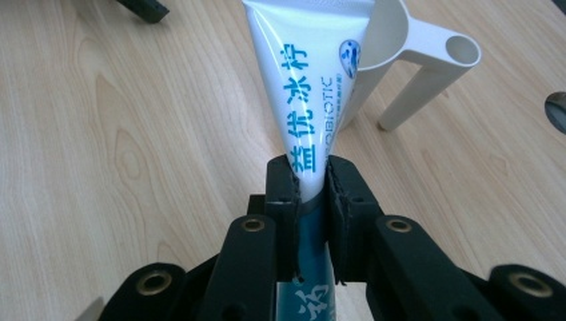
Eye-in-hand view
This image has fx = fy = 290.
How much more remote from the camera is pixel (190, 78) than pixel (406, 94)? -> 1.9 inches
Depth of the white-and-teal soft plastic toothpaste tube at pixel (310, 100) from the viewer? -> 3.5 inches
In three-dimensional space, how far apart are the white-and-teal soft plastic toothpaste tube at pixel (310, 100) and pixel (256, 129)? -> 6.2 inches
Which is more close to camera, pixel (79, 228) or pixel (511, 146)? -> pixel (79, 228)
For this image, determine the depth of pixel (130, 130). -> 9.2 inches
